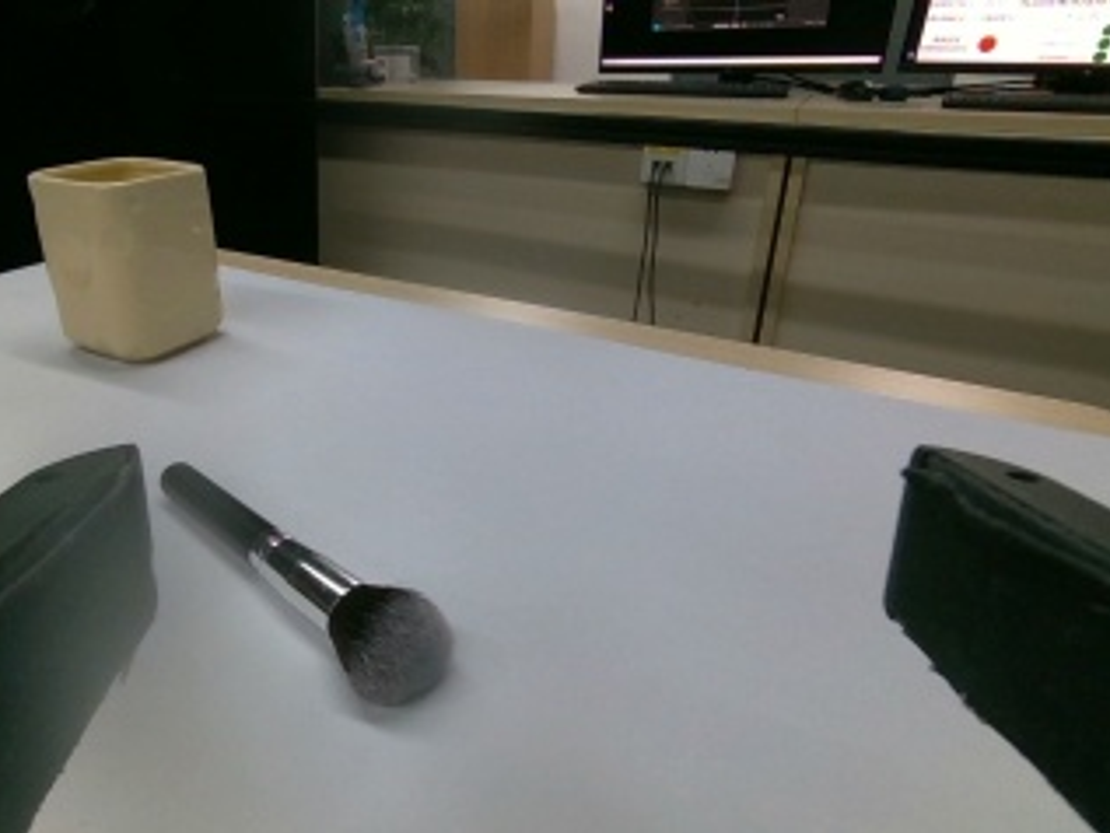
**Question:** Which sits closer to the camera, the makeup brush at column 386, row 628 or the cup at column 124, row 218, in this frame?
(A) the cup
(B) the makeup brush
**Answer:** B

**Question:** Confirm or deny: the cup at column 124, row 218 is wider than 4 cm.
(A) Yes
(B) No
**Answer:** A

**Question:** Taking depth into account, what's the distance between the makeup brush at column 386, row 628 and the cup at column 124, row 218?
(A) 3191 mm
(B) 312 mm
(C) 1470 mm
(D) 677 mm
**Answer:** B

